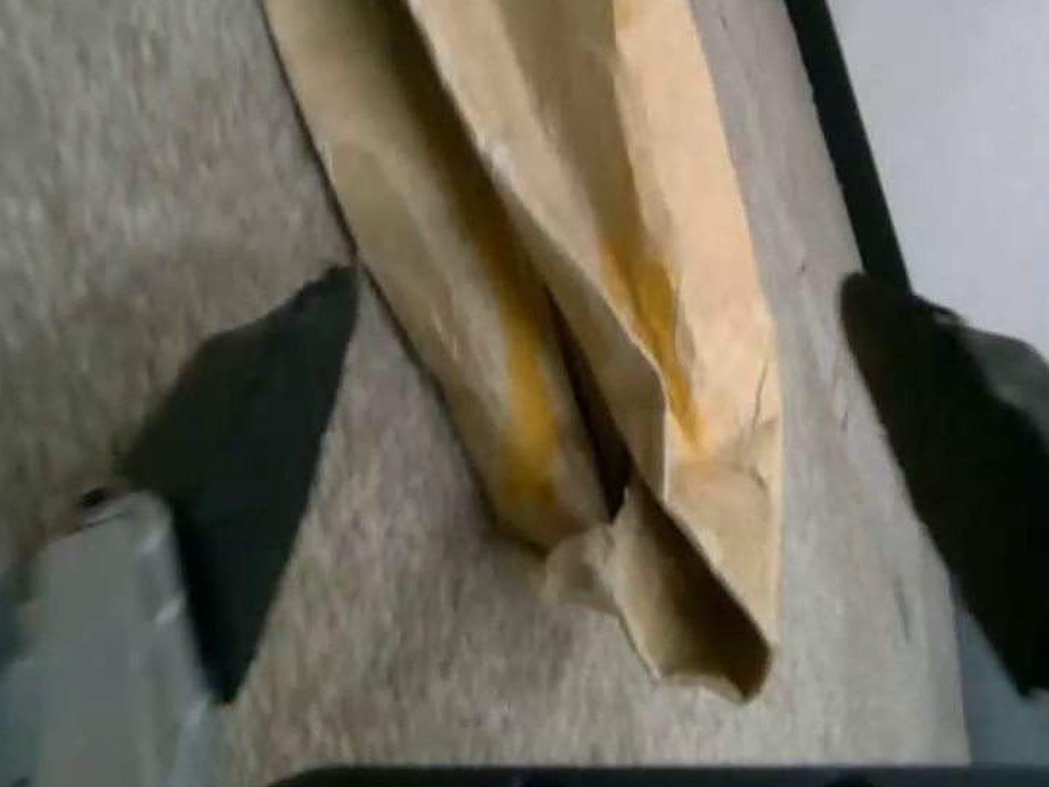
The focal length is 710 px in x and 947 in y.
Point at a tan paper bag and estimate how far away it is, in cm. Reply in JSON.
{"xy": [490, 51], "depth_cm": 16.2}
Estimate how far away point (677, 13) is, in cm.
16.9
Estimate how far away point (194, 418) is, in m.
0.086
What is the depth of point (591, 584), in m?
0.152
